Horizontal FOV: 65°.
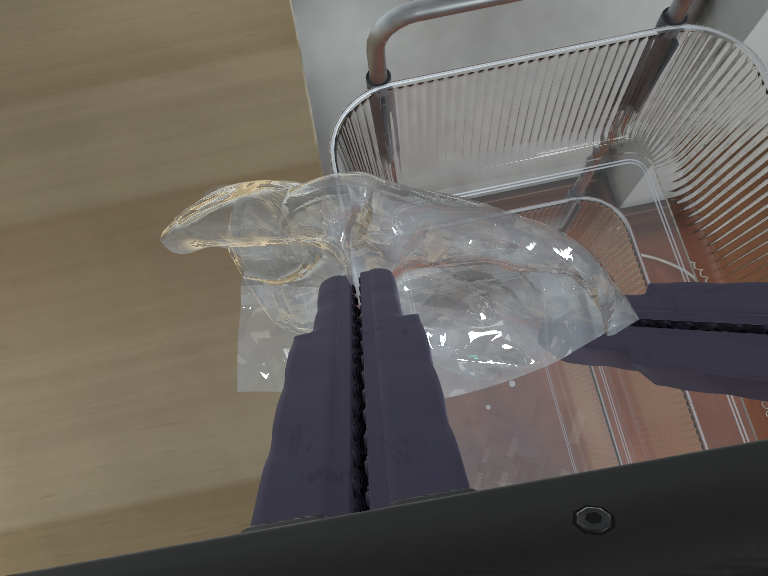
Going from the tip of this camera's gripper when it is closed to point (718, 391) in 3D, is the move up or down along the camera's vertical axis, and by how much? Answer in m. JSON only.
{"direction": "down", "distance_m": 0.032}

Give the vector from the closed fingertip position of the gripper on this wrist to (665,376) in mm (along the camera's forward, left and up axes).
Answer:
(16, -113, -27)

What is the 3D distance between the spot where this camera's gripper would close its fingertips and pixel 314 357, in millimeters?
64

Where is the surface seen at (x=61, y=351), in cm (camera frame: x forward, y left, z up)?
(39.5, 21.3, -4.2)

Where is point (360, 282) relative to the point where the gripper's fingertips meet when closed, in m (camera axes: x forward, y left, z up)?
(-0.014, 0.000, 0.008)

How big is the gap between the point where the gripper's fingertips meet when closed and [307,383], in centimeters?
7.6

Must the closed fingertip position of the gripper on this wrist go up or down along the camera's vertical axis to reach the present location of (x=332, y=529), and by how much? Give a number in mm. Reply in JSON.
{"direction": "down", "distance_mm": 25}

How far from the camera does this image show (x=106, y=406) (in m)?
0.38

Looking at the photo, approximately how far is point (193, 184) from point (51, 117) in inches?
5.09

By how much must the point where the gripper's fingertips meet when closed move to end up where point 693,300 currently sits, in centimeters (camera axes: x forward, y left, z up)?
(1.2, -12.1, 0.1)

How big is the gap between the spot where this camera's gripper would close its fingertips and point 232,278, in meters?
0.22

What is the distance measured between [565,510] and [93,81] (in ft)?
1.62

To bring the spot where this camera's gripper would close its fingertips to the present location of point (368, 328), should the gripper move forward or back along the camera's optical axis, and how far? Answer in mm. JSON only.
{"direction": "back", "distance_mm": 50}

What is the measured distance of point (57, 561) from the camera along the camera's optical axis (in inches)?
14.03

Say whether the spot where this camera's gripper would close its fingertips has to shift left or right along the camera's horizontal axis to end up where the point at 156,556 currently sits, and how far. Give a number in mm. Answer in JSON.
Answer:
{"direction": "left", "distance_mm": 21}

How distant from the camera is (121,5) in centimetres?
47.8

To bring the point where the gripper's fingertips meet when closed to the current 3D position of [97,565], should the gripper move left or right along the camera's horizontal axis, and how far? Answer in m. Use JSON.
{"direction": "left", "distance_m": 0.029}

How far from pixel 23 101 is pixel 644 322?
465mm

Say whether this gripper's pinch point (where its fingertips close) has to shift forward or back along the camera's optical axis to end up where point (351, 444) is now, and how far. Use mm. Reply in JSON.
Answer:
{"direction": "back", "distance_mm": 95}

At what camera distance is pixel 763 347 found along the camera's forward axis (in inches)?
7.71
